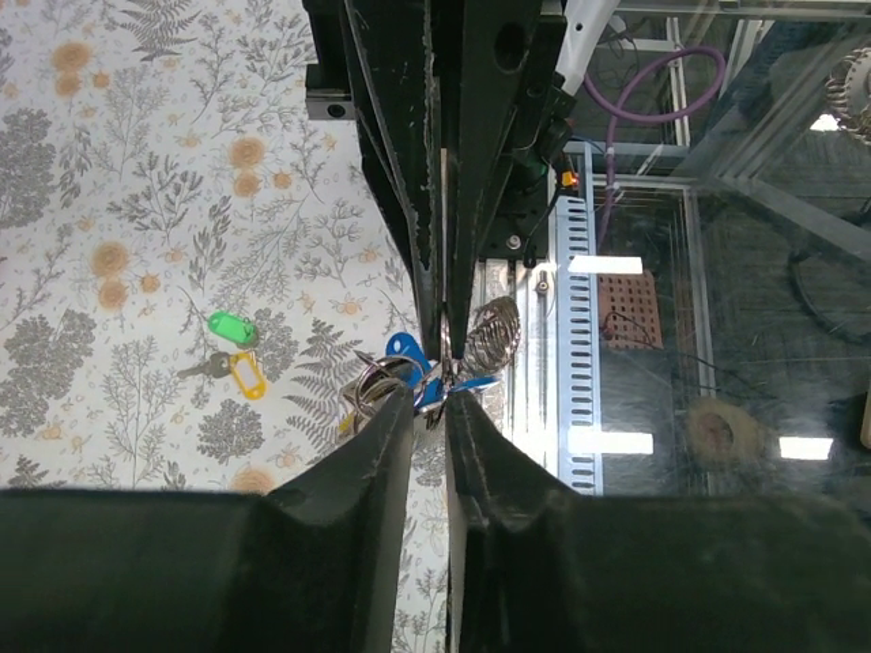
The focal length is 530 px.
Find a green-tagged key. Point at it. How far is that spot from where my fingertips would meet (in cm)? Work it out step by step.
Where the fingertips would meet: at (425, 400), depth ≈ 14.9 cm
Green-tagged key: at (230, 327), depth ≈ 51.6 cm
Ahead = object depth − fingertip depth = 51.6 − 14.9 = 36.7 cm
Right of the fingertips ≈ -20.0 cm
Down from the fingertips ≈ -2.5 cm
Straight-line distance = √(ahead² + right² + down²) = √(36.7² + (-20.0)² + (-2.5)²) = 41.9 cm
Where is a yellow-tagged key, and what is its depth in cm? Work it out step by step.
Pixel: (248, 377)
Edges: (237, 353), (259, 398)
Span in the image = √((259 − 237)² + (398 − 353)²) = 50 px
Real span ≈ 5.0 cm
Depth = focal length × real span ÷ span in the image = 530 × 5.0 ÷ 50 = 53.0 cm
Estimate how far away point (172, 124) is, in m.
0.59
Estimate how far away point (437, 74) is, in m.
0.13
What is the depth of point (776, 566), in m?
0.03
